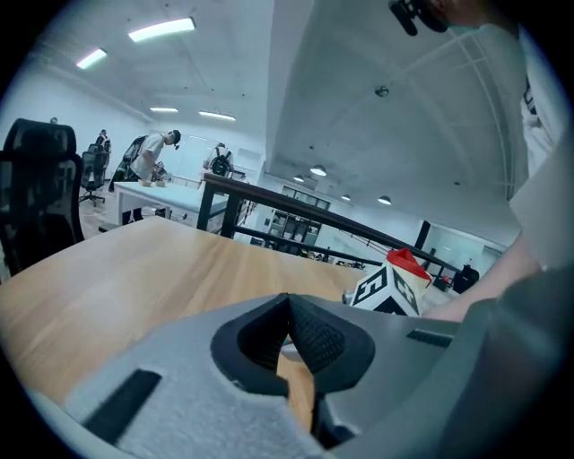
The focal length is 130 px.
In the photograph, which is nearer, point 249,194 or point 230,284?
point 230,284

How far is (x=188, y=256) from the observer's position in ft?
1.172

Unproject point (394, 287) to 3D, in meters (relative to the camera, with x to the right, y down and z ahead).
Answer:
(0.109, 0.062, 0.111)

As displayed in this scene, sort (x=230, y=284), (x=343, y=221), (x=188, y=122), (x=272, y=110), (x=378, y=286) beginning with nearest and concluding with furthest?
(x=378, y=286), (x=230, y=284), (x=343, y=221), (x=272, y=110), (x=188, y=122)

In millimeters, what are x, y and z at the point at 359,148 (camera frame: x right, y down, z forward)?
(2185, -2400, 3513)

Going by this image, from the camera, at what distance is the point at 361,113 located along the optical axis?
2229 millimetres

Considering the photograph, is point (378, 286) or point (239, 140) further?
point (239, 140)

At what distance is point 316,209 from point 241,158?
526.1 cm

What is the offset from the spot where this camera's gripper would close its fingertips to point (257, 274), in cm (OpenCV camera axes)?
(-10.3, 10.0, 30.6)

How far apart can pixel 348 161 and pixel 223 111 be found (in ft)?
15.345

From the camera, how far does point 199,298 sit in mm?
241

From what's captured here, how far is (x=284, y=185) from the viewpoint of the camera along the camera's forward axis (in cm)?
737.1

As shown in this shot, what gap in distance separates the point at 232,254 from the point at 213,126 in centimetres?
553.2

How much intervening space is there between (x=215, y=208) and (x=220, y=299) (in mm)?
841

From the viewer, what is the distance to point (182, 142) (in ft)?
12.075

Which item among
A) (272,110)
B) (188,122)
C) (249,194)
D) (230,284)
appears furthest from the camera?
(188,122)

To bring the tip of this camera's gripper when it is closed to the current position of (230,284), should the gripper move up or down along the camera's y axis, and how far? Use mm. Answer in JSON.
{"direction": "down", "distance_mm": 99}

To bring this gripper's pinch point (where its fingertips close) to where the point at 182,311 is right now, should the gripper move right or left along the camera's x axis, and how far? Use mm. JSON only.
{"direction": "left", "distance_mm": 207}

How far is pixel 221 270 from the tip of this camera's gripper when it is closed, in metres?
0.334

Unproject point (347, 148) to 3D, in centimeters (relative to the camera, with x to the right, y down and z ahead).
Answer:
(191.4, -251.0, 376.3)

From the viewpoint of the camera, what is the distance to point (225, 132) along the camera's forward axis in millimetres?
4025

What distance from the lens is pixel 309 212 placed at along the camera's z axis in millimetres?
726

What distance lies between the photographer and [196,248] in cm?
41.8

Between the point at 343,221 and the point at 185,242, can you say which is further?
the point at 343,221

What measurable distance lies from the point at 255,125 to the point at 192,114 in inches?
94.70

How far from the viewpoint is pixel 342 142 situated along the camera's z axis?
359.2cm

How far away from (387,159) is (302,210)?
4458mm
